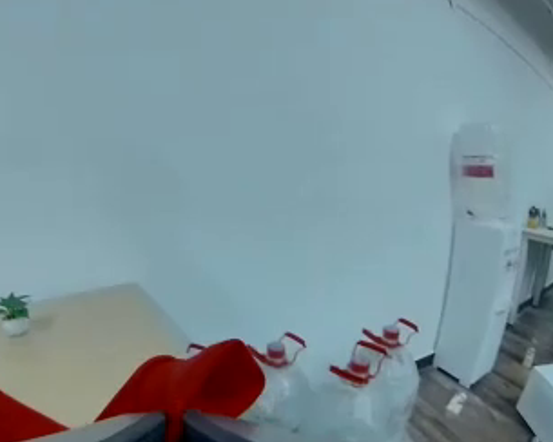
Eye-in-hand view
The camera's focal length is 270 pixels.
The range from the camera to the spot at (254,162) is 94.3 cm.
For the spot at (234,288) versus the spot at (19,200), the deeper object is the spot at (234,288).
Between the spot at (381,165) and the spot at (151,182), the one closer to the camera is the spot at (151,182).
